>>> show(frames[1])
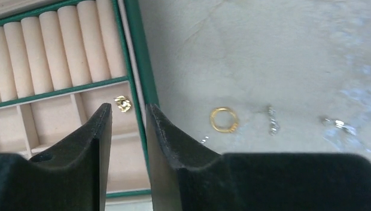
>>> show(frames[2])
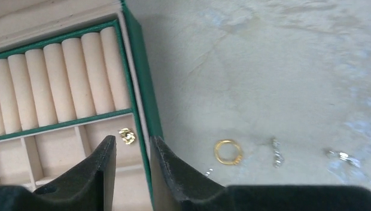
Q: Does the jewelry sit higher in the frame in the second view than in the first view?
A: No.
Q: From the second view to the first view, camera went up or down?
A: Down.
